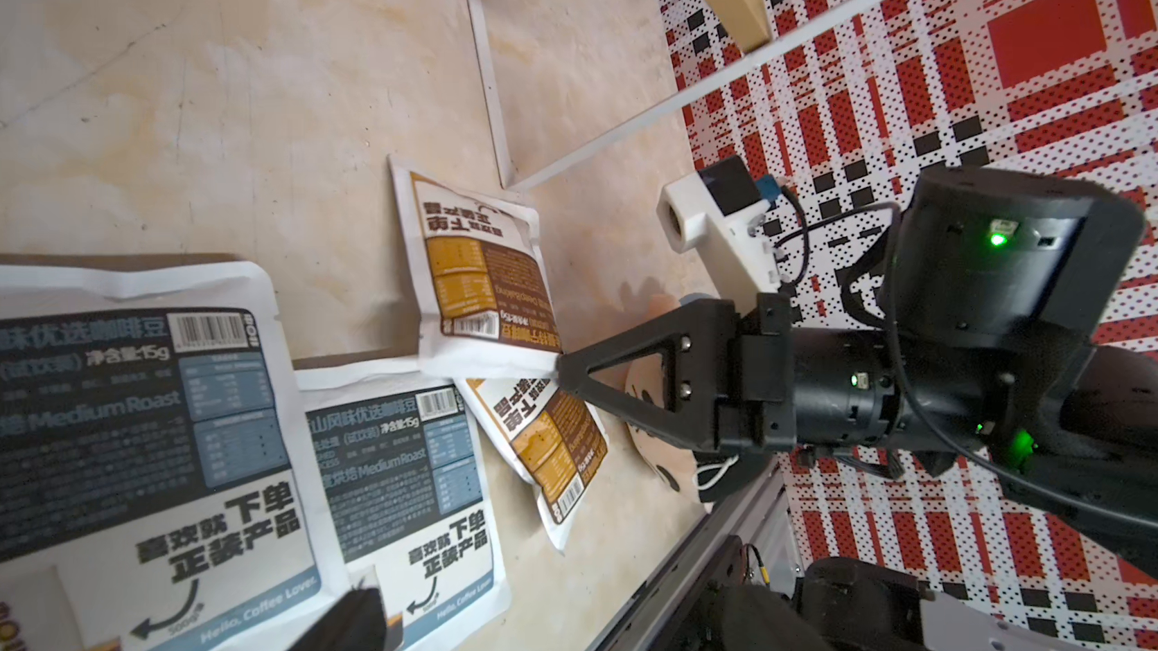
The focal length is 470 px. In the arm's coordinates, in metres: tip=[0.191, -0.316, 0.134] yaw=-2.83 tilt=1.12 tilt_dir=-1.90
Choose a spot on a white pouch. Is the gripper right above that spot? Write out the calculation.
White pouch: pixel (471, 237)
Going straight down, the gripper lands at: (311, 578)
Error right in the picture ~ 0.054 m
Error up in the picture ~ 0.148 m
Picture right, in the arm's axes = (cos(yaw), sin(yaw)) = (cos(-2.83), sin(-2.83)) = (-0.952, -0.307)
Picture up, in the arm's axes = (-sin(yaw), cos(yaw)) = (0.307, -0.952)
Move = error right * picture right + error up * picture up = 0.054 * (-0.952, -0.307) + 0.148 * (0.307, -0.952) = (-0.006, -0.157) m
New position = tip + move = (0.191, -0.316) + (-0.006, -0.157) = (0.185, -0.473) m
Distance to move = sqrt((-0.006)**2 + (-0.157)**2) = 0.157 m
Lined up (within 0.02 m)? 0.157 >= 0.02, so no
